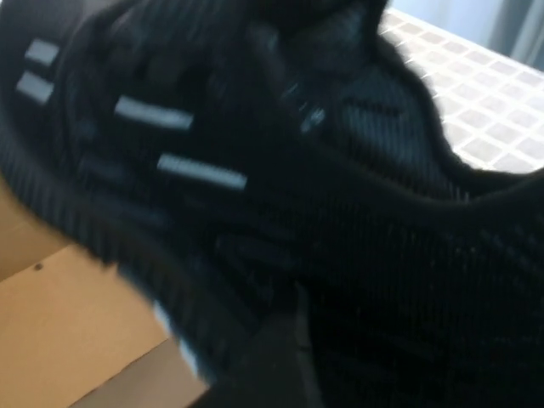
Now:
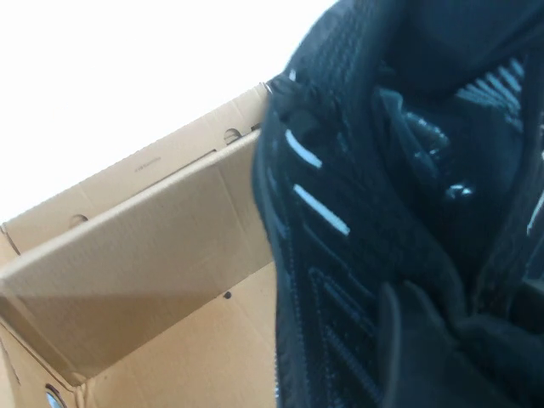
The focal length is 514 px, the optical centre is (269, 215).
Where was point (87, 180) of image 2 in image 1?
out of view
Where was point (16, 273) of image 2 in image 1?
out of view
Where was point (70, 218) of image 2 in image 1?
out of view
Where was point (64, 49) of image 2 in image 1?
out of view
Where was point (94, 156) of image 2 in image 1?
out of view
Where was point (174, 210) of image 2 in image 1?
out of view
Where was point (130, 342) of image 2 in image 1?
out of view
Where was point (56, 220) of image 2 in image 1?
out of view
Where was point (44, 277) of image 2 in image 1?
out of view
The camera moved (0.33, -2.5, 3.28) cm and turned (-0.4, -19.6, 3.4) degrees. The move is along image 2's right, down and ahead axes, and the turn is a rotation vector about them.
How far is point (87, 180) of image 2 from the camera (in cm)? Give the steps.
In image 1: out of view, so can't triangulate
Depth ≈ 53.7 cm
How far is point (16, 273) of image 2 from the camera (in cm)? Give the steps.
In image 1: out of view, so can't triangulate
Depth ≈ 34.1 cm
